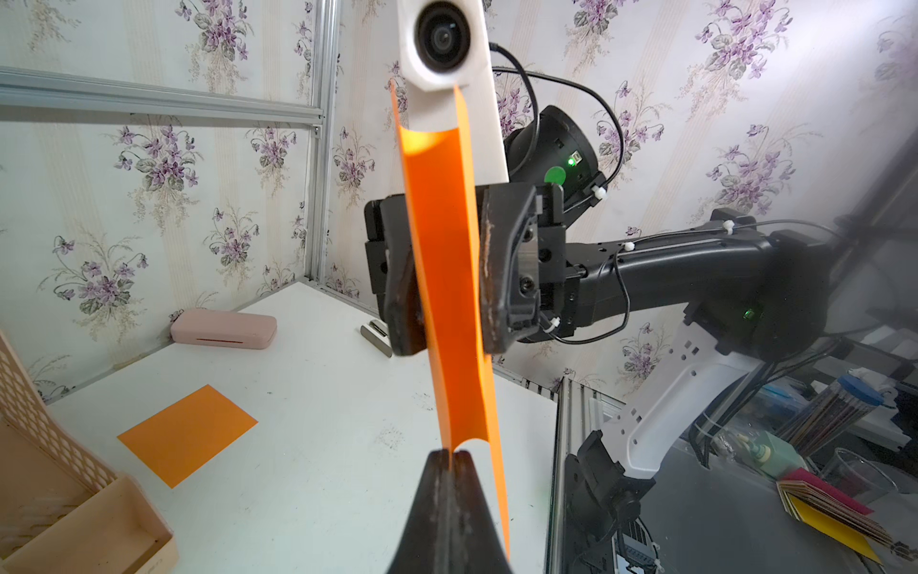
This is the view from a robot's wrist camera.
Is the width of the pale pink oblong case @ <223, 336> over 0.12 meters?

No

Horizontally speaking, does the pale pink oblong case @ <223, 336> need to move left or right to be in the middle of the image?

right

